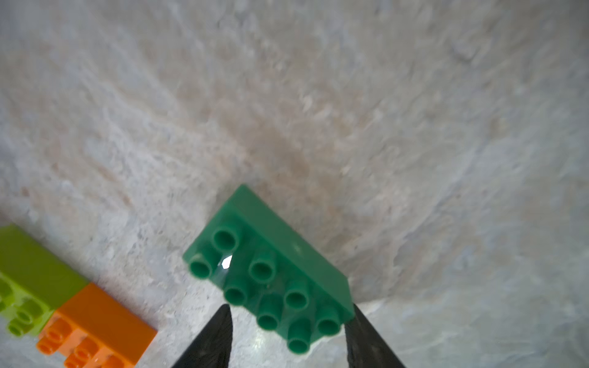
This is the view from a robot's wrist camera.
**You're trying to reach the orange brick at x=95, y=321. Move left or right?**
left

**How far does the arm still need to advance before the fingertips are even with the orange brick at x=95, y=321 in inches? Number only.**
0.3

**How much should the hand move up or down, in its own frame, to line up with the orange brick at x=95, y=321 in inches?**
down: 0.8

